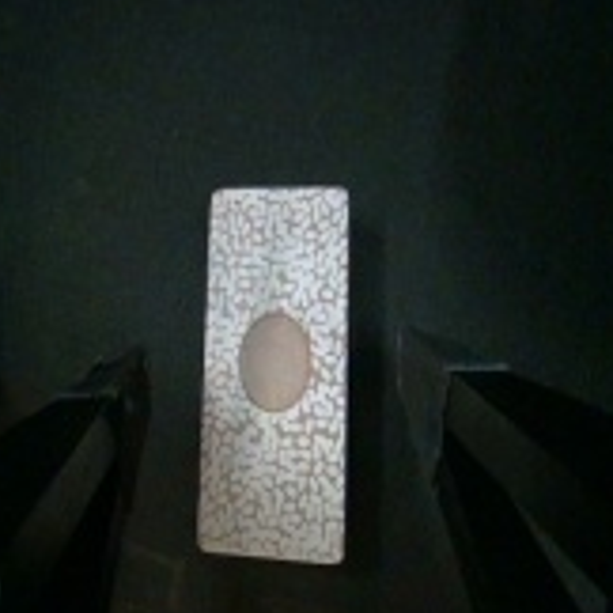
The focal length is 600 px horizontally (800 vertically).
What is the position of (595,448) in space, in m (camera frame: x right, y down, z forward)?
(0.042, 0.016, 0.091)

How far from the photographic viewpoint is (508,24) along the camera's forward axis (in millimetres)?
173

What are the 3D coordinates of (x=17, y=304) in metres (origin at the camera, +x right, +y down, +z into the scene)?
(-0.092, 0.000, 0.180)

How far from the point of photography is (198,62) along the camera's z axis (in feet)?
0.60

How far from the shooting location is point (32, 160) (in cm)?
18.6

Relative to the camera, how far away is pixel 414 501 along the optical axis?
0.529ft

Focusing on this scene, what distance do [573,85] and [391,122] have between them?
49 mm

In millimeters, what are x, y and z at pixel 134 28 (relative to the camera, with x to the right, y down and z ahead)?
(-56, -68, 188)

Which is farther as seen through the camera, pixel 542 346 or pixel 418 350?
pixel 542 346

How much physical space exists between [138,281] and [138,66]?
0.05 meters

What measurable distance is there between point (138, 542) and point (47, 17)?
133 mm

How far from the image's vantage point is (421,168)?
0.17 meters

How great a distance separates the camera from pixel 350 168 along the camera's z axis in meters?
0.17

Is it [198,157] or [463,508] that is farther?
[198,157]

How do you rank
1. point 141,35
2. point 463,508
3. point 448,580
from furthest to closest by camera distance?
point 141,35 → point 448,580 → point 463,508

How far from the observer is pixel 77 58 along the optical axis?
0.620 ft

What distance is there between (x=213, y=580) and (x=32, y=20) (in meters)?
0.15

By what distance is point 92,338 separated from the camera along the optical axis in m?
0.18

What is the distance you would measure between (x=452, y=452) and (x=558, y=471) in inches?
1.55

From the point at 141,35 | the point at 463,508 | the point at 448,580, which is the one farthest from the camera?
the point at 141,35

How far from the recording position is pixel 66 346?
0.581ft

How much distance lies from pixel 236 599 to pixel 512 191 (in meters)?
0.11
